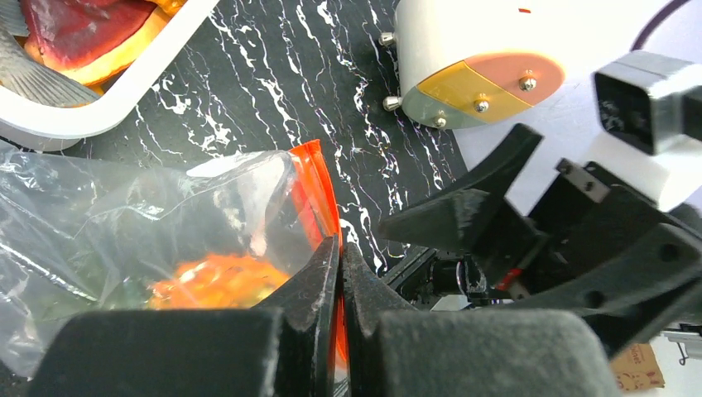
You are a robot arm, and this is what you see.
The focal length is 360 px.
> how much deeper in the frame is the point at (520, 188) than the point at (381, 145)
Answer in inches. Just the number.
6.3
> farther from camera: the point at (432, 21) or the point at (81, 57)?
point at (432, 21)
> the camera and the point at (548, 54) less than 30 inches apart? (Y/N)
Y
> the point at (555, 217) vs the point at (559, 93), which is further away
point at (559, 93)
